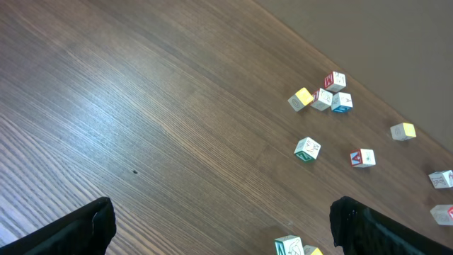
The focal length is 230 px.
Query: If the gripper moved sideways into the white cube at (x=288, y=244), which side of the gripper, right or left, would lead into the contact, as the camera sees it?
(1) right (2) left
Result: 1
Query: Would the green-marked cube at (x=308, y=147) survive a crop that discards everything to the right of the gripper?
(1) no (2) yes
Result: 1
